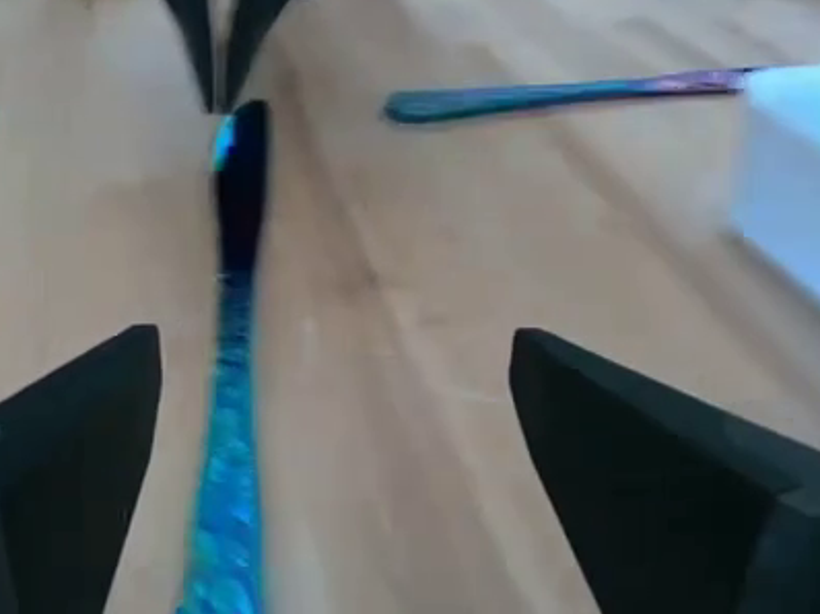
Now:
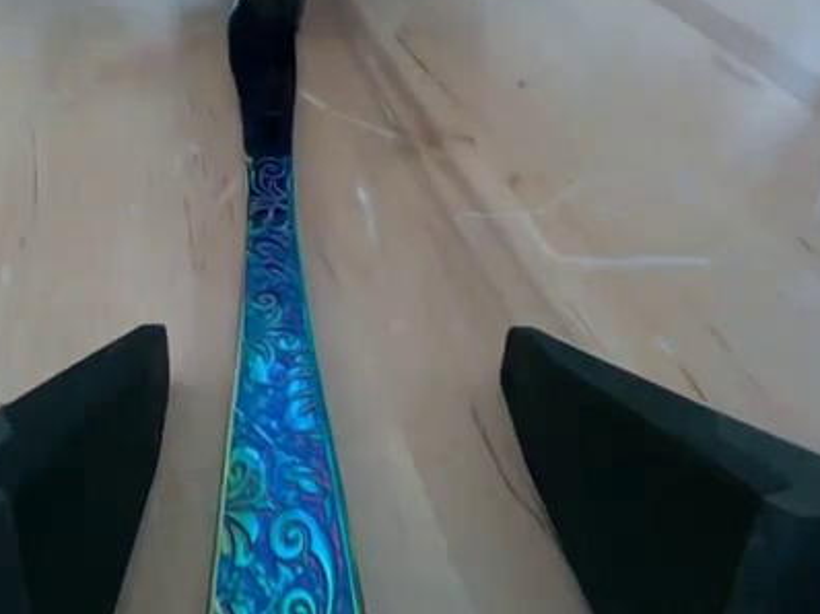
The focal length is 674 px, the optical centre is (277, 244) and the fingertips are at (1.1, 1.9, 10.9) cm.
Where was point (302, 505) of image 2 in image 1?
[235, 575]
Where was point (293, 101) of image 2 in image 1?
[259, 229]
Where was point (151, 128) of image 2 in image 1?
[145, 256]
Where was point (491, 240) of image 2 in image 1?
[402, 376]
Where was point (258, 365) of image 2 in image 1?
[216, 465]
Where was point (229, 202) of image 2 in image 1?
[202, 329]
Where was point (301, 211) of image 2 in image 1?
[258, 337]
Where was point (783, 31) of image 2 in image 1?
[666, 195]
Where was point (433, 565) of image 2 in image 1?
out of view
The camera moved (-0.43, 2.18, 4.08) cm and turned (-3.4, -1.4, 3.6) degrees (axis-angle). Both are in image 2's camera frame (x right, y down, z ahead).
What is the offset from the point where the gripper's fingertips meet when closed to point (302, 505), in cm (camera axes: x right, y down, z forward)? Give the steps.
In image 1: (235, 575)
Lens distortion: small
Without the rotation = (235, 575) rotated by (3.4, 1.4, -3.6) degrees = (271, 528)
Disparity in x = 271 - 302 = -31 px
Pixels from centre = 271 - 277 = -6 px
Depth = (focal length * move right - pixels from centre * move ahead) / disparity = (674 * (-0.43) - (-6) * 4.08) / (-31) = (-289.82 - (-24.48)) / (-31) = -265.34 / (-31) = 8.6 cm
Right of the camera = (x - centre x) * depth / focal length = (302 - 277) * 8.6 / 674 = 0.3 cm
Down from the camera = (y - centre y) * depth / focal length = (505 - 244) * 8.6 / 674 = 3.3 cm
From the fingertips = (right, down, depth) - fingertips = (0.3, 3.3, 8.6) - (1.1, 1.9, 10.9) = (-0.8, 1.4, -2.3) cm
Between the fingers? maybe
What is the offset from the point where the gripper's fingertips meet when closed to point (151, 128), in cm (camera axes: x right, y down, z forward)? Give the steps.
In image 1: (145, 256)
Lens distortion: small
Without the rotation = (145, 256) rotated by (3.4, 1.4, -3.6) degrees = (162, 224)
Disparity in y = 224 - 128 = 96 px
Pixels from centre = 224 - 244 = -20 px
Depth = (focal length * move down - pixels from centre * move ahead) / disparity = (674 * 2.18 - (-20) * 4.08) / 96 = (1469.32 - (-81.6)) / 96 = 1550.92 / 96 = 16.2 cm
Right of the camera = (x - centre x) * depth / focal length = (151 - 277) * 16.2 / 674 = -3.0 cm
Down from the camera = (y - centre y) * depth / focal length = (128 - 244) * 16.2 / 674 = -2.8 cm
From the fingertips = (right, down, depth) - fingertips = (-3.0, -2.8, 16.2) - (1.1, 1.9, 10.9) = (-4.1, -4.7, 5.3) cm
Between the fingers? no
